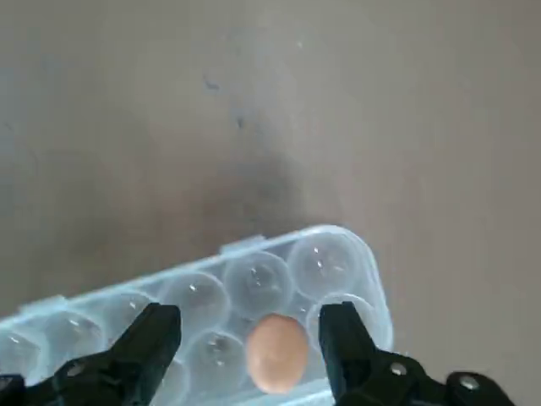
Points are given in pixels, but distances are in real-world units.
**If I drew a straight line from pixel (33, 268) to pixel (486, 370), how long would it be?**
37.3 cm

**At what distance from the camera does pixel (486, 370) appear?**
26.6 cm

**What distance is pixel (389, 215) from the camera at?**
25.1 cm

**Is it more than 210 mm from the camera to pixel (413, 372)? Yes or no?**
no

